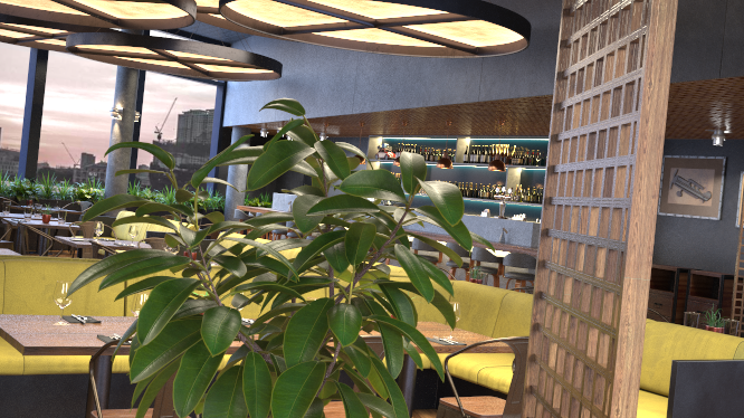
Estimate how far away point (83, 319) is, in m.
4.941
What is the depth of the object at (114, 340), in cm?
448.7
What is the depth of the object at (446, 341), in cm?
550.8
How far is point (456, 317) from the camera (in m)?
5.628
